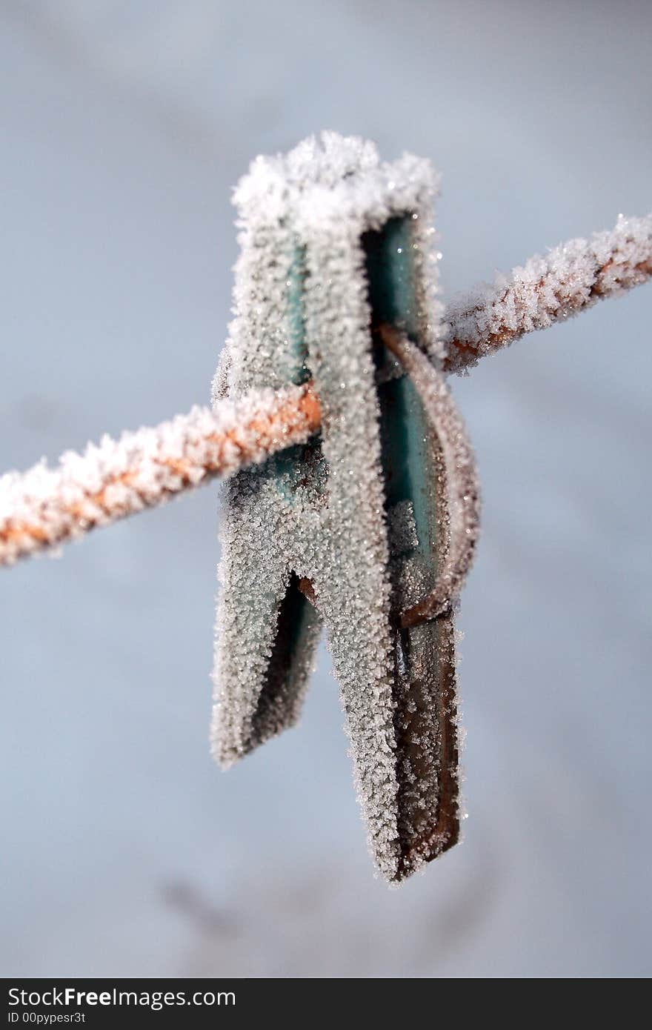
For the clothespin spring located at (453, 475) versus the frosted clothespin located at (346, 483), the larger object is the frosted clothespin.
